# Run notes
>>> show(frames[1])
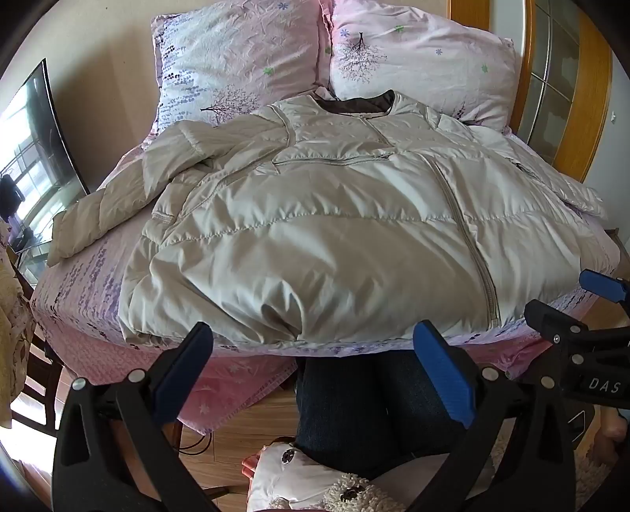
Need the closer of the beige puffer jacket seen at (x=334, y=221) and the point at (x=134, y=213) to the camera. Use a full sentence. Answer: Looking at the beige puffer jacket seen at (x=334, y=221) and the point at (x=134, y=213), what sits nearer the lens is the beige puffer jacket seen at (x=334, y=221).
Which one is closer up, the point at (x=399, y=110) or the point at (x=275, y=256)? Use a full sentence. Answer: Of the point at (x=275, y=256) and the point at (x=399, y=110), the one nearer the lens is the point at (x=275, y=256).
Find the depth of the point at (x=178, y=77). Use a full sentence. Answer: The point at (x=178, y=77) is at a depth of 40 cm.
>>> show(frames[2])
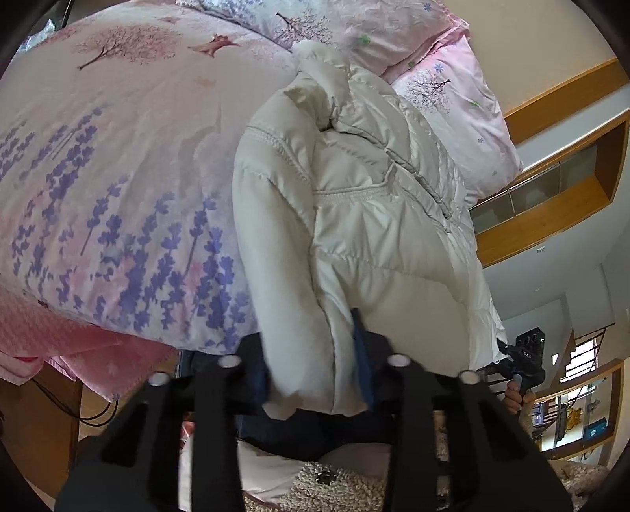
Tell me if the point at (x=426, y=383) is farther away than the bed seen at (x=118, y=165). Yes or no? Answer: No
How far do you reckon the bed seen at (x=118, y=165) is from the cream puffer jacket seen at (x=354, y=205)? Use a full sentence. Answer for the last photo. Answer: Going straight from the bed seen at (x=118, y=165) to the cream puffer jacket seen at (x=354, y=205) covers 14 cm.
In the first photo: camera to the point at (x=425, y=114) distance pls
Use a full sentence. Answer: The estimated depth of the point at (x=425, y=114) from the camera is 43 cm.
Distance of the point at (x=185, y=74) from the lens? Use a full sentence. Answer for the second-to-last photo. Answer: Seen from the camera, the point at (x=185, y=74) lies at a depth of 39 cm.
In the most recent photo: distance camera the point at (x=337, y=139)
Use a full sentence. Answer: The point at (x=337, y=139) is at a depth of 18 cm.
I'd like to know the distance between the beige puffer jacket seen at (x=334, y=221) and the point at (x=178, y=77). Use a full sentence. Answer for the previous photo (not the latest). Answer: Measured in 3D, the distance from the beige puffer jacket seen at (x=334, y=221) to the point at (x=178, y=77) is 59 cm.
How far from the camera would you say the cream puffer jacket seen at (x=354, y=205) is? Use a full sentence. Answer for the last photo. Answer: The z-distance from the camera to the cream puffer jacket seen at (x=354, y=205) is 14 cm.
